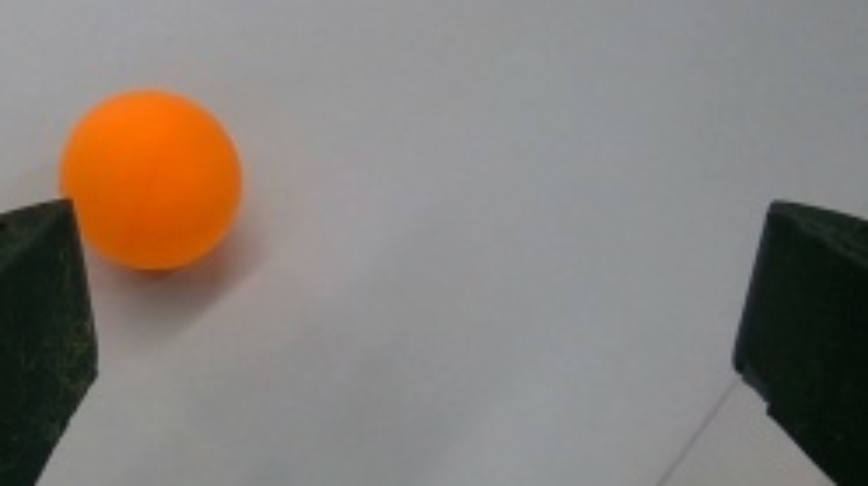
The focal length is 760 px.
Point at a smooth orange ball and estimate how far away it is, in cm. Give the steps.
Pixel: (148, 173)
Edges: (61, 180), (239, 180)
Span in the image = 239 - 61 = 178 px
Actual span ≈ 3.8 cm
Distance = focal length × actual span / span in the image = 760 × 3.8 / 178 = 16.2 cm
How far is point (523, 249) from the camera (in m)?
0.20
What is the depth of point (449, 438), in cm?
17.1
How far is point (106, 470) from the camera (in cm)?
15.8
